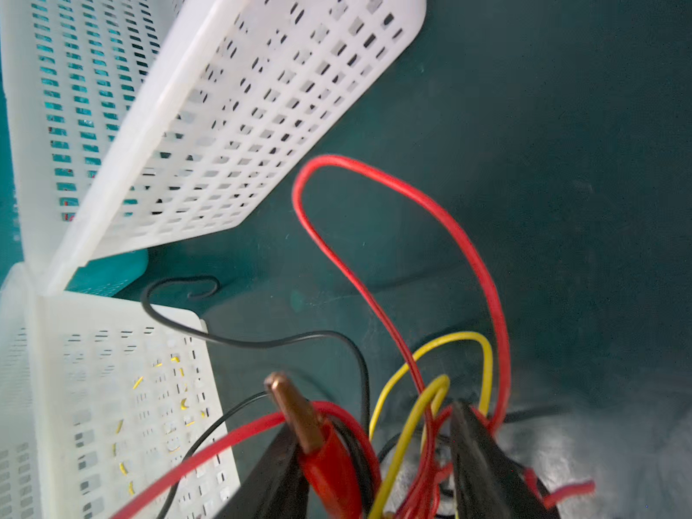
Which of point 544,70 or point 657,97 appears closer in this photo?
point 657,97

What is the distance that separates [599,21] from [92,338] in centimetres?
29.7

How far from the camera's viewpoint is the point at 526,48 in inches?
4.67

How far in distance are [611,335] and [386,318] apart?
3.95 inches

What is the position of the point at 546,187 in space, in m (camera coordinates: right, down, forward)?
(0.086, -0.029, 0.114)

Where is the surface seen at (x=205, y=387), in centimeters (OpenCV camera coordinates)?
(-10.7, 9.3, 24.5)

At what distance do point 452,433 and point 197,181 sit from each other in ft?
0.49

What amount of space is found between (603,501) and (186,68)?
0.20 meters

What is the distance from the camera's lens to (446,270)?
5.58 inches

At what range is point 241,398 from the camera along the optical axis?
243mm

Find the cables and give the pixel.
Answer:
[405, 431]

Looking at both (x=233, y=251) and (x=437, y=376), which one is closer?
(x=437, y=376)

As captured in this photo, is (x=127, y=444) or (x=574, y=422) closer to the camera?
(x=574, y=422)

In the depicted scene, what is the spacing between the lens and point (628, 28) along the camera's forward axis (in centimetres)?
9.6

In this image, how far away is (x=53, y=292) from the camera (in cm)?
16.0

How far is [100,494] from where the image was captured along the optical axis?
164mm

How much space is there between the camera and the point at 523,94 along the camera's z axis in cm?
11.9

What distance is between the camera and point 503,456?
6.1cm
